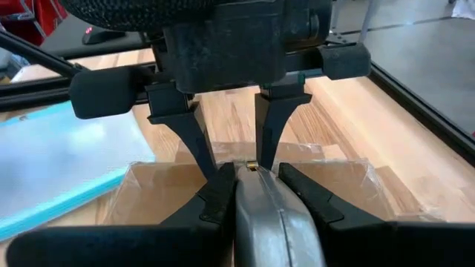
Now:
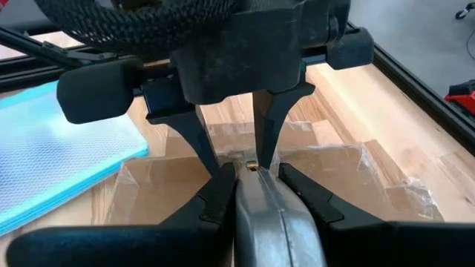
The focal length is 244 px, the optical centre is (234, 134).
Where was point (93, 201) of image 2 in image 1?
[98, 211]
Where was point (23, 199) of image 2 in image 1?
[31, 204]
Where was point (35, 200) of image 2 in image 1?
[42, 206]
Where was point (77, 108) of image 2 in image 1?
[85, 104]
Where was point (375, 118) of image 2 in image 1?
[388, 144]
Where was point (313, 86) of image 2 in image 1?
[309, 95]
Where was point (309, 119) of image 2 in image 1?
[318, 142]
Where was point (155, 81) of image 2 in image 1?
[159, 85]
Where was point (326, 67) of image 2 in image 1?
[338, 95]
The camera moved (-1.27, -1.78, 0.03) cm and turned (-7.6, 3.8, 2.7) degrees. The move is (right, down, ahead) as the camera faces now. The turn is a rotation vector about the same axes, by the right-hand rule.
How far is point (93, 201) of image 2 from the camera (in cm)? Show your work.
Match in image 1: (98, 211)
Lens distortion: small
Without the rotation = (98, 211) rotated by (7.6, -3.8, -2.7) degrees = (84, 186)
Parallax in y = 186 - 201 = -15 px
Pixels from centre = 186 - 134 = 52 px
Depth = (focal length × move down - pixels from centre × move ahead) / parallax = (244 × (-1.78) - 52 × 0.03) / (-15) = (-434.32 - 1.56) / (-15) = -435.88 / (-15) = 29.1 cm
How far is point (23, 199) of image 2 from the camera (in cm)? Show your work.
Match in image 1: (31, 204)
Lens distortion: small
Without the rotation = (31, 204) rotated by (7.6, -3.8, -2.7) degrees = (12, 183)
Parallax in y = 183 - 199 = -16 px
Pixels from centre = 183 - 134 = 49 px
Depth = (focal length × move down - pixels from centre × move ahead) / parallax = (244 × (-1.78) - 49 × 0.03) / (-16) = (-434.32 - 1.47) / (-16) = -435.79 / (-16) = 27.2 cm
